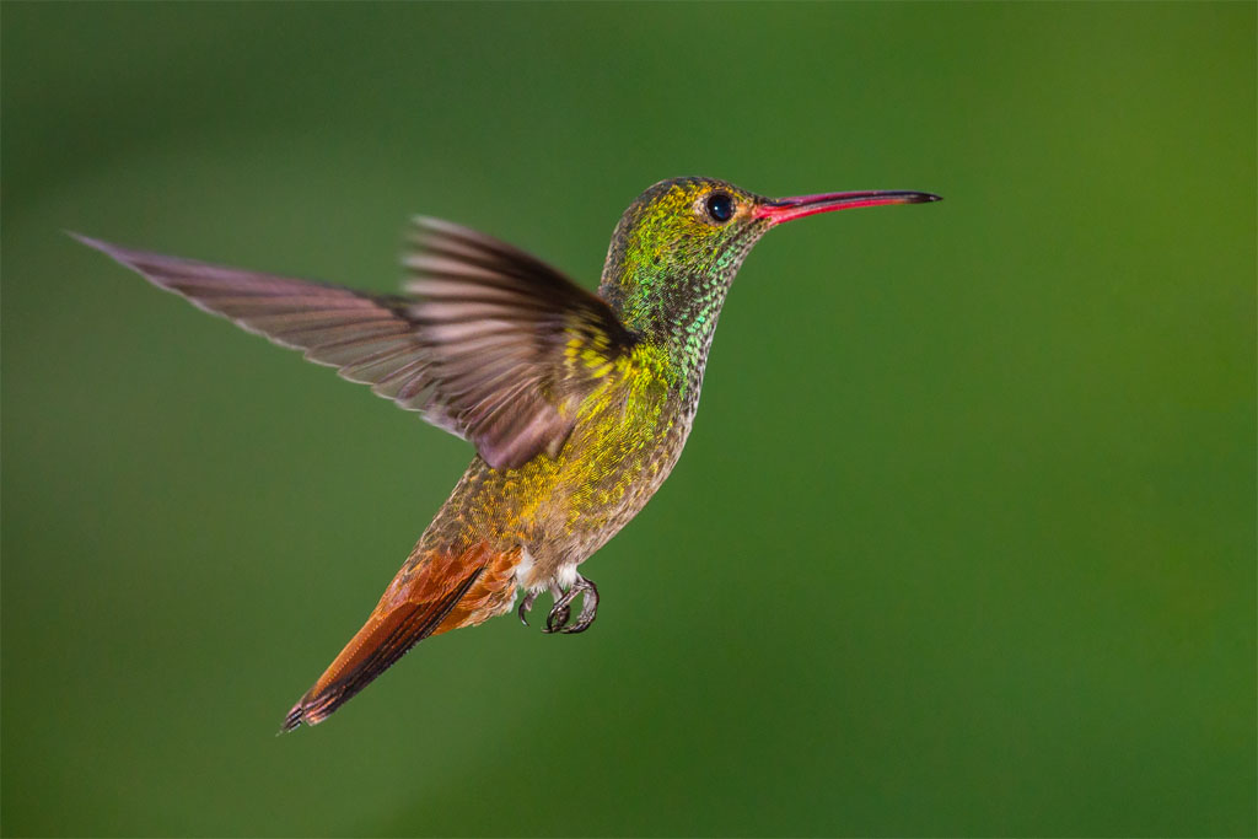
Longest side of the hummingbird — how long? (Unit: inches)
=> 3.5in
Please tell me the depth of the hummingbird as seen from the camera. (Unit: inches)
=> 7.8in
